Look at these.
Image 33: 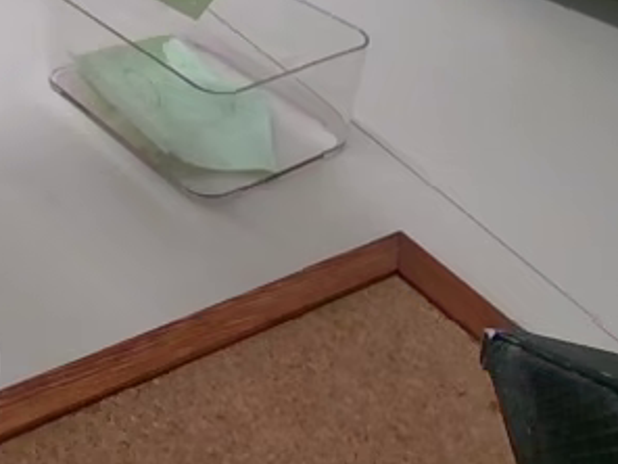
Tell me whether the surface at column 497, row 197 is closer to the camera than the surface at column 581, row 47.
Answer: Yes
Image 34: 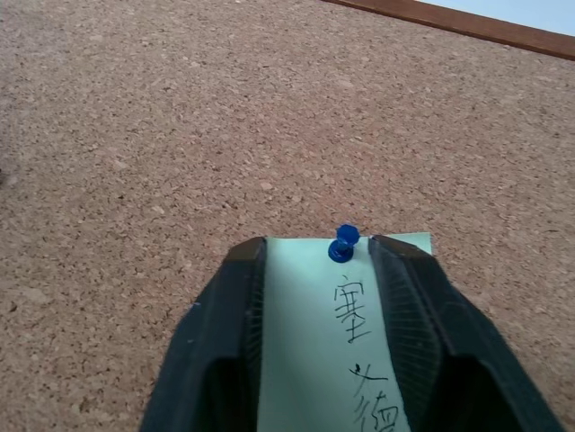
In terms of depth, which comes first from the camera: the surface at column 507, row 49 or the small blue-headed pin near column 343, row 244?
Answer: The small blue-headed pin near column 343, row 244 is in front.
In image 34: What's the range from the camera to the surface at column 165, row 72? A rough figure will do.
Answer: That's 6 in.
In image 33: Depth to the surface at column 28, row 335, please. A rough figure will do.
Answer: Around 11 in.
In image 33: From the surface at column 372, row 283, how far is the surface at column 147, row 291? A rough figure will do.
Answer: I get 3 in.
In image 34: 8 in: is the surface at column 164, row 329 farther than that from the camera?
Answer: No
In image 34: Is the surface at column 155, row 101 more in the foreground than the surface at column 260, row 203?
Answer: No
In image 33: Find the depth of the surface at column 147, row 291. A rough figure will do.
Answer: Roughly 12 in.
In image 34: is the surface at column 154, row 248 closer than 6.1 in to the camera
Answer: Yes
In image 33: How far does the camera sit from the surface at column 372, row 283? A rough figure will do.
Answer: Its depth is about 12 in.
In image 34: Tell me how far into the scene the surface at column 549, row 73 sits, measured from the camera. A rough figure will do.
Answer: Somewhere near 6 in.
